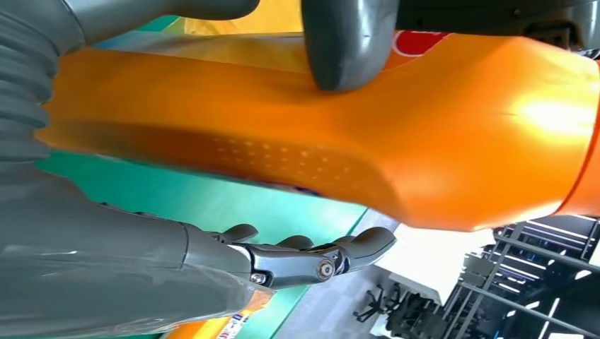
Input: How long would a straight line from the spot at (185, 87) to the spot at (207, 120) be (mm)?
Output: That's roughly 17 mm.
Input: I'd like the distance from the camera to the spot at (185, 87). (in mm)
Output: I'd estimate 124 mm.
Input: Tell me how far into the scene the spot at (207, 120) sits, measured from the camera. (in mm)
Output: 120 mm.
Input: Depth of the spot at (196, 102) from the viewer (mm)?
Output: The spot at (196, 102) sits about 122 mm away.
